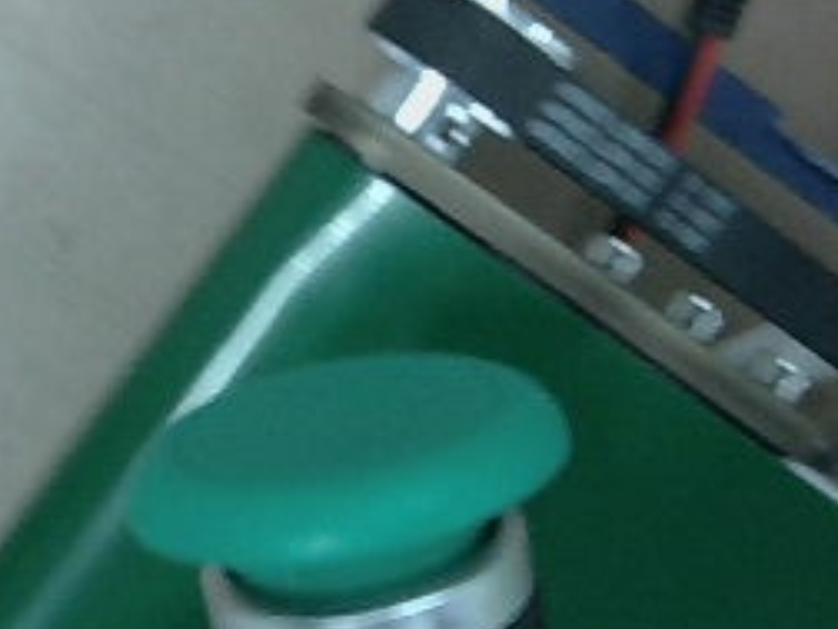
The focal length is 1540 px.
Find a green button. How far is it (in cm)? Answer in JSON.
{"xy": [344, 477], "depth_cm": 13.1}
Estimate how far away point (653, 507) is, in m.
0.205
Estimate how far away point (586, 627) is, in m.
0.208
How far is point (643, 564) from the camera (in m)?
0.207
